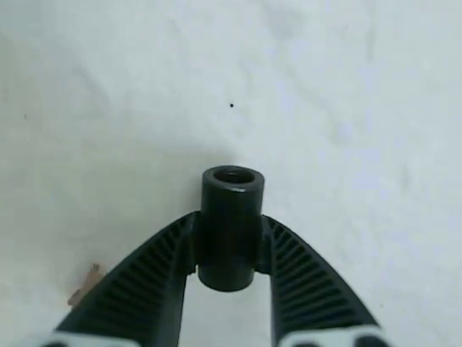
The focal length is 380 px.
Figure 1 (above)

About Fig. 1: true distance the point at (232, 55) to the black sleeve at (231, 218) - 1.9 inches
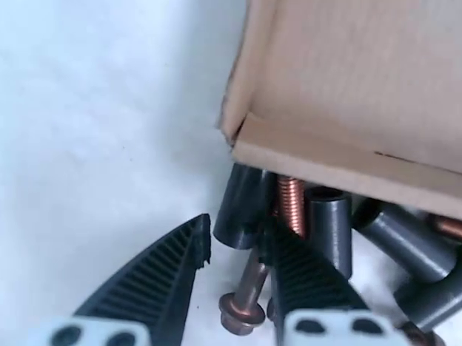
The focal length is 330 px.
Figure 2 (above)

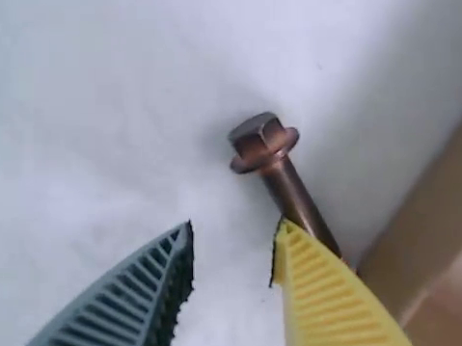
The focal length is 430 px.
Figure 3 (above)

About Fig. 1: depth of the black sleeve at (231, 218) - 4.4 inches
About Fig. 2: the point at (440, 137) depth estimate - 5.1 inches
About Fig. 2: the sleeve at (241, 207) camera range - 5.3 inches
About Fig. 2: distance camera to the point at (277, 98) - 5.3 inches
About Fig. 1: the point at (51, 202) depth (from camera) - 5.2 inches
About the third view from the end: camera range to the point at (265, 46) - 4.5 inches
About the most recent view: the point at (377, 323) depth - 3.5 inches
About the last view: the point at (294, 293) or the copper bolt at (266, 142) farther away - the copper bolt at (266, 142)
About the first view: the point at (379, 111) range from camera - 4.7 inches
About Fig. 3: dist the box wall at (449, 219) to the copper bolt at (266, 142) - 2.5 inches
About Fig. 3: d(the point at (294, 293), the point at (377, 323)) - 0.8 inches
